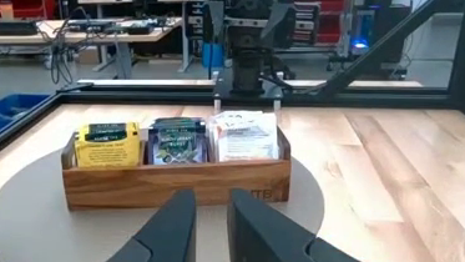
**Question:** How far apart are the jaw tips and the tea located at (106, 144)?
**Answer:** 32.6 cm

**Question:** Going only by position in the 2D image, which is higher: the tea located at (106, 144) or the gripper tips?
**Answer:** the tea located at (106, 144)

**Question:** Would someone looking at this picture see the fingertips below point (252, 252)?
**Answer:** no

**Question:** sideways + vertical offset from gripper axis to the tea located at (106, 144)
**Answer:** left: 8.3 cm and down: 9.5 cm

